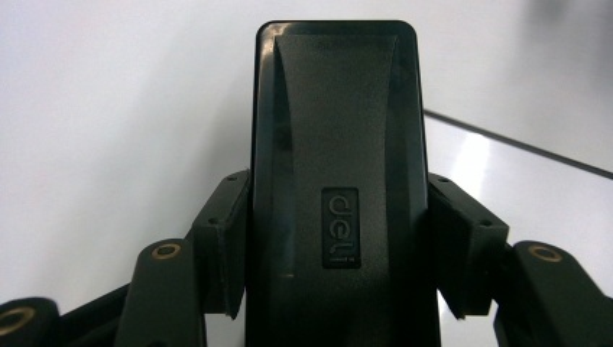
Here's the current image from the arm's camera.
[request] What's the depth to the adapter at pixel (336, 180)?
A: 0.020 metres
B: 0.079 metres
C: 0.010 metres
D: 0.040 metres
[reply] B
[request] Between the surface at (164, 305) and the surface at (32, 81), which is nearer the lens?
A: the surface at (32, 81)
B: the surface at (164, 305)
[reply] B
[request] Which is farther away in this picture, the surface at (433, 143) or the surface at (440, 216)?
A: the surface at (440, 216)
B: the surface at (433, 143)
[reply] B
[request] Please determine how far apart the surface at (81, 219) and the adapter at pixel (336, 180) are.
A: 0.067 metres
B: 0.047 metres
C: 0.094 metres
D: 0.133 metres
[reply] D
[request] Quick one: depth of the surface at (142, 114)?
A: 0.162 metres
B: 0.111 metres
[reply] A
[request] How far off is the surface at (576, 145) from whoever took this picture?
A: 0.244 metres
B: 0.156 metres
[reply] B
